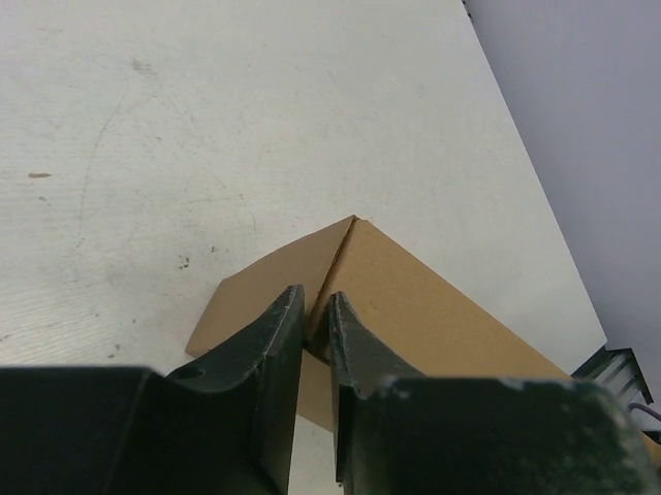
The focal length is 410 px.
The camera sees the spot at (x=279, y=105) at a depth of 414 mm.
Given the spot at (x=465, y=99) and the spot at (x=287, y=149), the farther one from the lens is the spot at (x=465, y=99).
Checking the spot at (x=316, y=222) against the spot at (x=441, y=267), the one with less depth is the spot at (x=316, y=222).
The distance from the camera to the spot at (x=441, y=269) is 480 mm.
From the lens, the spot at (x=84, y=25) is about 322 mm away.
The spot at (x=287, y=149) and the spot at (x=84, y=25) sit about 193 mm from each other.
